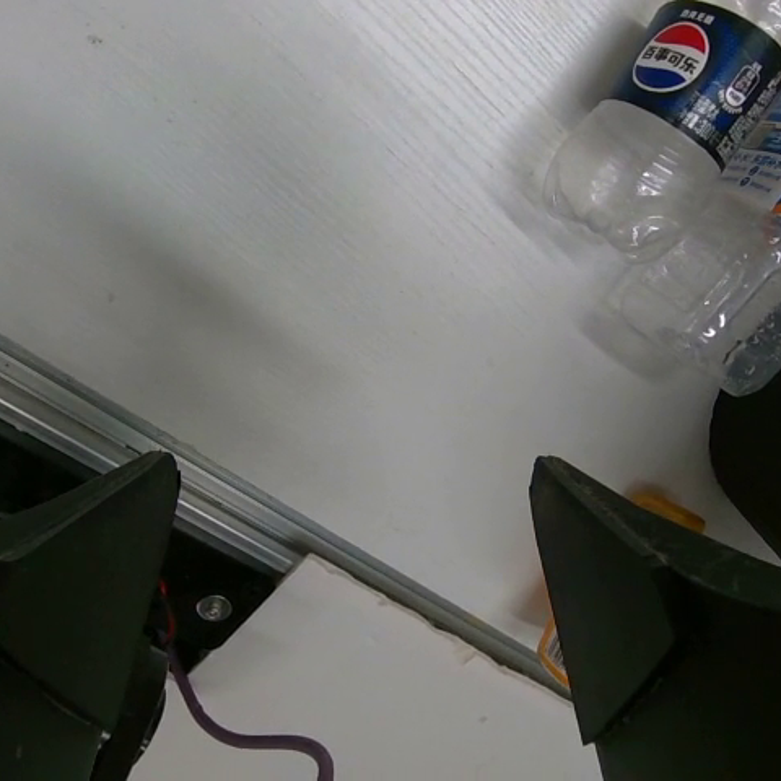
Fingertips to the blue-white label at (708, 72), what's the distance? 0.199 m
